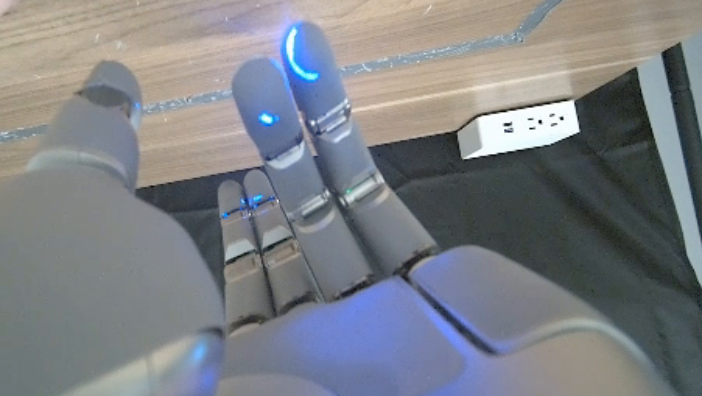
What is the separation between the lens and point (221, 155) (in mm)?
461

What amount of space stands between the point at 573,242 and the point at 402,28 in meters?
0.456

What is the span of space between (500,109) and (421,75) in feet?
0.710

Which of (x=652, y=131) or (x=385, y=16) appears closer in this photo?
(x=385, y=16)

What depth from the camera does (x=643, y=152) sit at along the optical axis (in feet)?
1.907

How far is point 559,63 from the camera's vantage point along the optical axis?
425mm

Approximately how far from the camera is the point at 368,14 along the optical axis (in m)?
0.253

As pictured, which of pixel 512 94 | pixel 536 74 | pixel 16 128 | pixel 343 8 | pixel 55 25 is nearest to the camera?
pixel 55 25

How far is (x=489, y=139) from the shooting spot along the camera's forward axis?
0.547m

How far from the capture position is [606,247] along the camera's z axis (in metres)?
0.579

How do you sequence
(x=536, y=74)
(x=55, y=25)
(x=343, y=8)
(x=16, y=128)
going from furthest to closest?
(x=536, y=74), (x=16, y=128), (x=343, y=8), (x=55, y=25)

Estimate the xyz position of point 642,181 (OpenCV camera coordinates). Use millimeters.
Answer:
(404, -17, 580)

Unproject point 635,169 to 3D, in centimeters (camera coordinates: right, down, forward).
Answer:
(39.8, -3.4, 58.3)

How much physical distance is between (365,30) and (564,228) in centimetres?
47.0

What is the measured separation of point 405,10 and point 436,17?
32 mm

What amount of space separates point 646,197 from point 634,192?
0.57 inches

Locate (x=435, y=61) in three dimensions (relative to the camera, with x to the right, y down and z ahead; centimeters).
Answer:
(7.3, -11.4, 34.8)

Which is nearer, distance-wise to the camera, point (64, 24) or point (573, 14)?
point (64, 24)

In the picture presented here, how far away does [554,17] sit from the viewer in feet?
1.067

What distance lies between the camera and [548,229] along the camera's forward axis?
59.0 centimetres

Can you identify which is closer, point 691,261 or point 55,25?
point 55,25

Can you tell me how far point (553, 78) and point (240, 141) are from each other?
376 millimetres

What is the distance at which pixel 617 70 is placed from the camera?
488 millimetres
